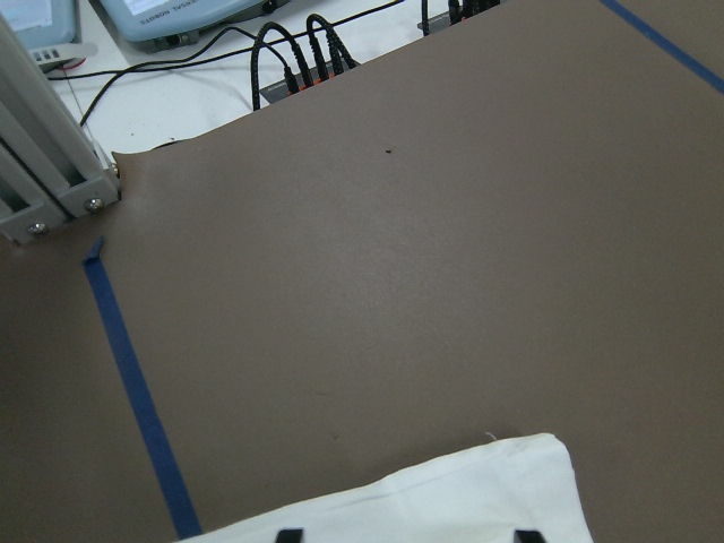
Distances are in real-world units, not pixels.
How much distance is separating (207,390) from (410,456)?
0.338 feet

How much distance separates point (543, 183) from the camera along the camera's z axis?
12.27 inches

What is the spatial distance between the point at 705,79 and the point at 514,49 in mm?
127

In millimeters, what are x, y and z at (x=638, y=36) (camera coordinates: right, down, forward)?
(196, -166, 372)

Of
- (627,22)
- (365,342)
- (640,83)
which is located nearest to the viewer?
(365,342)

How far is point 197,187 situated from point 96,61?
334 millimetres

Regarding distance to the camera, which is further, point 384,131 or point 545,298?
point 384,131

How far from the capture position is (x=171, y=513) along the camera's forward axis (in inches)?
9.10

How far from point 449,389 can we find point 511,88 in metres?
0.21

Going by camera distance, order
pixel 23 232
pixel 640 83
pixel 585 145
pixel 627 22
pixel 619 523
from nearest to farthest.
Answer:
pixel 619 523 < pixel 23 232 < pixel 585 145 < pixel 640 83 < pixel 627 22

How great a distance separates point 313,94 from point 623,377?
10.13 inches

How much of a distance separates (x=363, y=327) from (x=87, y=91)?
1.418 feet

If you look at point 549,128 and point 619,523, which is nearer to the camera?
point 619,523

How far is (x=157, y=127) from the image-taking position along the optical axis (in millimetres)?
499

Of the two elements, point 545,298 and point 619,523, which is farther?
point 545,298

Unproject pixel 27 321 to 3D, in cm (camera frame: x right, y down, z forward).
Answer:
(-18.1, 2.8, 28.1)

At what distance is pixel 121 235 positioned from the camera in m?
0.31

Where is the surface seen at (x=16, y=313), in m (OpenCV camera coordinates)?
(-0.189, 0.024, 0.284)

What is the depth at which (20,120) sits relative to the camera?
0.25 meters

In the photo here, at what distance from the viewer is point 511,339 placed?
0.26 m

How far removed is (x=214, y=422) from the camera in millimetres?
250

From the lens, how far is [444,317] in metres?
0.27

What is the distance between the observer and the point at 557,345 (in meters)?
0.26
